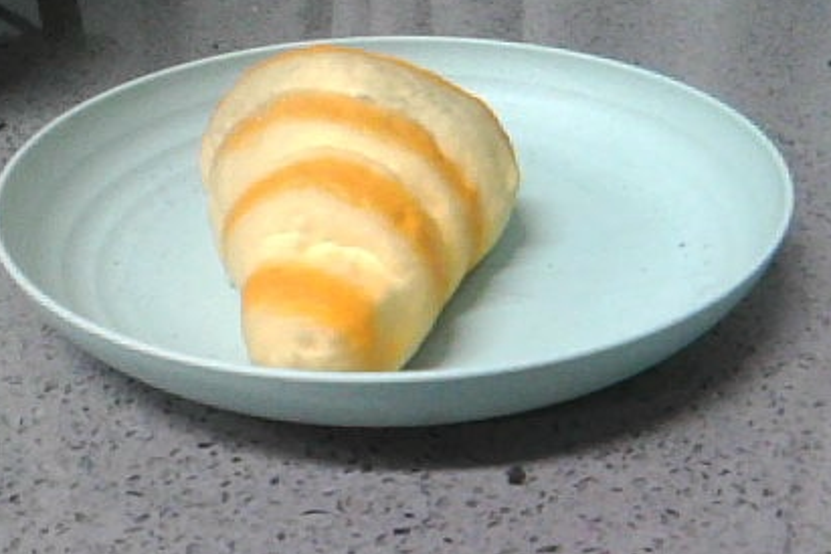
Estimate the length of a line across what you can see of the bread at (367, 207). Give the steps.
True size ≈ 7.5 cm
Opposite edges: (209, 207), (510, 207)
Apparent size = 510 - 209 = 301 px
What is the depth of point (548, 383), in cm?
19.4
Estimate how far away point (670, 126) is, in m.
0.307
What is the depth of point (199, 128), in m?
0.314
